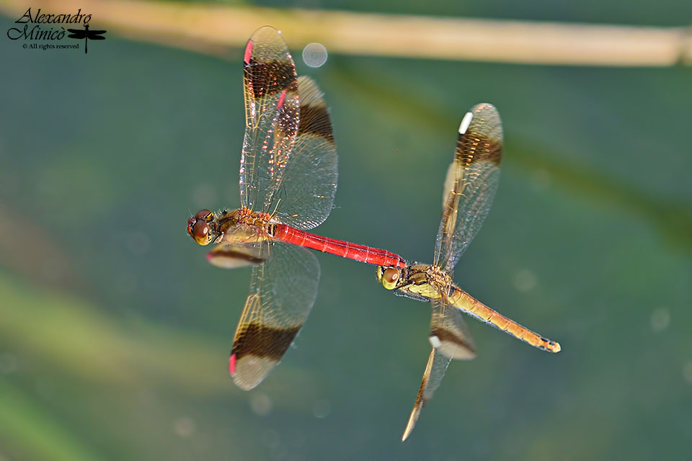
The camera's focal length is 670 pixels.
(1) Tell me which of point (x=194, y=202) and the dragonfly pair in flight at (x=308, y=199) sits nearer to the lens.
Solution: The dragonfly pair in flight at (x=308, y=199)
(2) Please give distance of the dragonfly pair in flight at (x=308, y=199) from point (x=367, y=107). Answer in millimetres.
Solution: About 33 millimetres
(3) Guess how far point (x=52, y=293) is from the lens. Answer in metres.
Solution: About 0.115 metres
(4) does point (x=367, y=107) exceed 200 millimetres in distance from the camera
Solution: No
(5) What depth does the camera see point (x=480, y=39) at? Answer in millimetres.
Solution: About 117 millimetres
